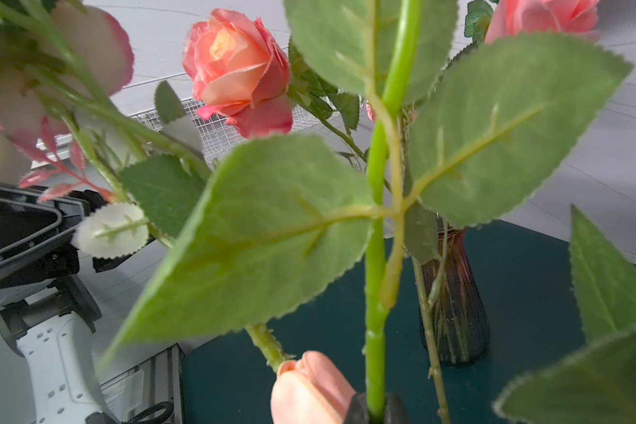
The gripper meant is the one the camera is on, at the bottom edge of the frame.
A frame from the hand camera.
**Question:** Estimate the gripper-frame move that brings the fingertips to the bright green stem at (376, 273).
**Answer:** Right by 0.1 inches, up by 1.7 inches, forward by 0.3 inches.

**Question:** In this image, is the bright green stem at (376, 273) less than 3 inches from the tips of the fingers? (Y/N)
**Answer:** Y.

